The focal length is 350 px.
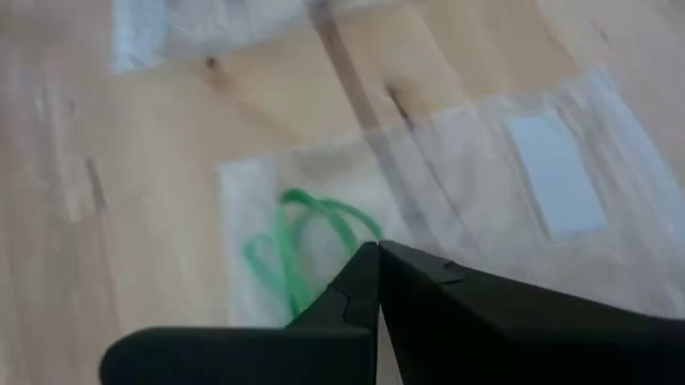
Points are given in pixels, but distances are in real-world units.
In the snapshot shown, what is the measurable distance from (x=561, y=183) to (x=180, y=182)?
0.151m

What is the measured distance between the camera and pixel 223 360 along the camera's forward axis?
3.6cm

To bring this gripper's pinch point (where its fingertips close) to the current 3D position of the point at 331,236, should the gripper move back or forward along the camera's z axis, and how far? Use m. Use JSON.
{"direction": "forward", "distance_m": 0.024}

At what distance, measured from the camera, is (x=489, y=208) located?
127mm

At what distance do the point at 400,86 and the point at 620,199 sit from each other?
0.090 m

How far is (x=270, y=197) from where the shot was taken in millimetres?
141

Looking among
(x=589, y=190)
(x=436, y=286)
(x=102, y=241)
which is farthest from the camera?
(x=102, y=241)

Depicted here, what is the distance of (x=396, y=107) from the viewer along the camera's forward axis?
0.464 feet

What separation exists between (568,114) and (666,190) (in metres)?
0.041

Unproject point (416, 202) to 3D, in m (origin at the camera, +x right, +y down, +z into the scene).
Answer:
(0.028, 0.003, 0.132)

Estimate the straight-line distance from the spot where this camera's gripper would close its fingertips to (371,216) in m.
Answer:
0.026

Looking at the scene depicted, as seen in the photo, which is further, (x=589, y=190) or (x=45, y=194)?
(x=45, y=194)

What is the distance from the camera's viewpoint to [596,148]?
0.127 meters

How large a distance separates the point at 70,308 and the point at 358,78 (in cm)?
15.4

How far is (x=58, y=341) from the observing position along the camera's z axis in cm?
14.0

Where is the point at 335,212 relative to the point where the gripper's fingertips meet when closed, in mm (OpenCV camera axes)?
(-14, -12, 26)

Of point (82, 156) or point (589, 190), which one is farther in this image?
point (82, 156)

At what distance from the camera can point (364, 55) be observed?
0.489 feet

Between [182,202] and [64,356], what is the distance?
76 millimetres

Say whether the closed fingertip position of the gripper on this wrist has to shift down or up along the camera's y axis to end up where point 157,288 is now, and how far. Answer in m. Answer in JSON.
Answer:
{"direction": "down", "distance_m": 0.019}

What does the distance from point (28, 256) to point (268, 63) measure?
13.5 cm

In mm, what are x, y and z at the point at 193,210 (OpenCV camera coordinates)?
(-63, 7, 144)

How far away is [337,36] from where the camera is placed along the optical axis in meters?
0.153

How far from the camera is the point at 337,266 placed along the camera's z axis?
0.130 m

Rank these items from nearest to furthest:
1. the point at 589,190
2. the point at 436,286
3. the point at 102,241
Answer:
the point at 436,286, the point at 589,190, the point at 102,241

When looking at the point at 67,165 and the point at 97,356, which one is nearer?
the point at 97,356

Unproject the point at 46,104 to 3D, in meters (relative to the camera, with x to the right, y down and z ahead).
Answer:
(-0.145, -0.044, 0.168)
